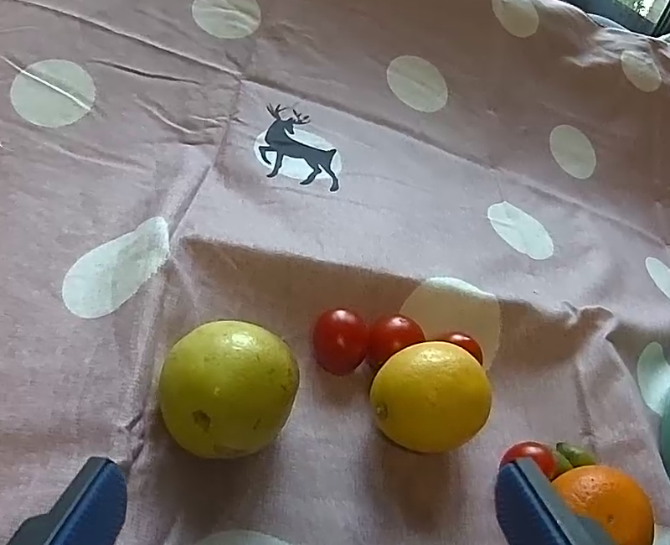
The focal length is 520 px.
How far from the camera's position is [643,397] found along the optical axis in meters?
0.297

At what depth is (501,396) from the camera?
0.271 meters

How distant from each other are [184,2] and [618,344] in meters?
0.441

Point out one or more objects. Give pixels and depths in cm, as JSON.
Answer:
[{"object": "orange", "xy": [609, 507], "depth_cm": 17.6}, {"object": "yellow lemon", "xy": [430, 396], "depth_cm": 20.5}, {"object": "yellow-green fruit", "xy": [228, 387], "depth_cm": 17.1}]

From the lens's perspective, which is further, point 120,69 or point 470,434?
point 120,69

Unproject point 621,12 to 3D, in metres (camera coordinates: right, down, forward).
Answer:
(0.799, -0.746, 1.146)

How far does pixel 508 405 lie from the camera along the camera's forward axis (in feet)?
0.877

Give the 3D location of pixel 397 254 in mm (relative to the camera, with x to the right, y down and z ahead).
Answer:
(36, -11, 295)

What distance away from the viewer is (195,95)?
0.376 meters

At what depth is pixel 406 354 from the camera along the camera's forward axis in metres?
0.219

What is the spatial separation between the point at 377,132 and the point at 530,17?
0.284 metres

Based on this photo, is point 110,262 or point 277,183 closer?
point 110,262

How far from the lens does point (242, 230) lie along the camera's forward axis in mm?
273

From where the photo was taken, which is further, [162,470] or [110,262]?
[110,262]

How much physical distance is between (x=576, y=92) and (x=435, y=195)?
29.4 cm

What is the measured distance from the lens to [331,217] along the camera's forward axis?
31.3 centimetres

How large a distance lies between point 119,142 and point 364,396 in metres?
0.236

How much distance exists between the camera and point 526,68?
1.697ft
